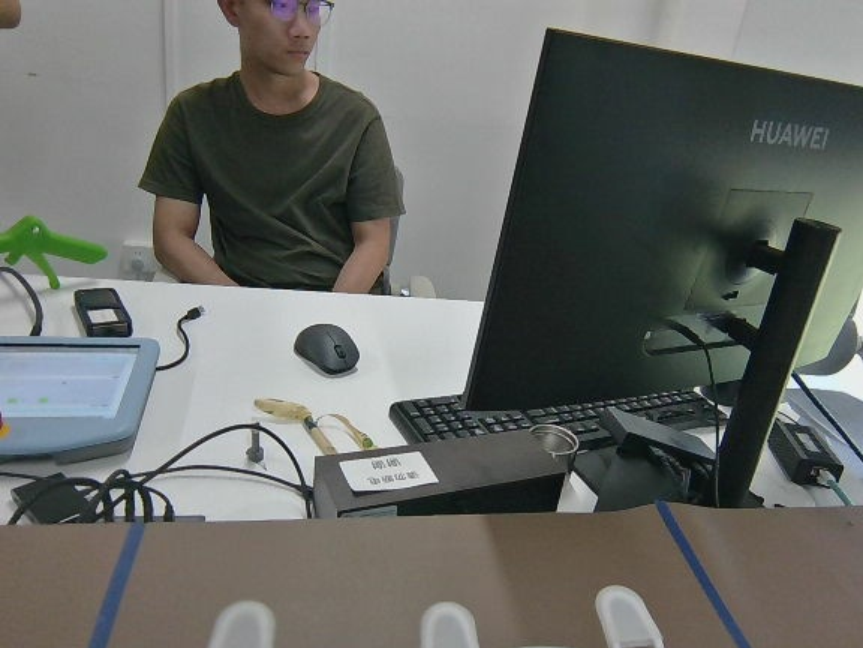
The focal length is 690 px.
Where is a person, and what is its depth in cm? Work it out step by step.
Location: (277, 150)
Edges: (156, 136), (391, 150)
Size in pixels = √((391 − 156)² + (150 − 136)²) = 235 px
Physical size ≈ 47.2 cm
Depth = focal length × physical size / size in pixels = 690 × 47.2 / 235 = 138.6 cm
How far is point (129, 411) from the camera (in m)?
0.713
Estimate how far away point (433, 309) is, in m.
1.150
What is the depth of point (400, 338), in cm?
103.7
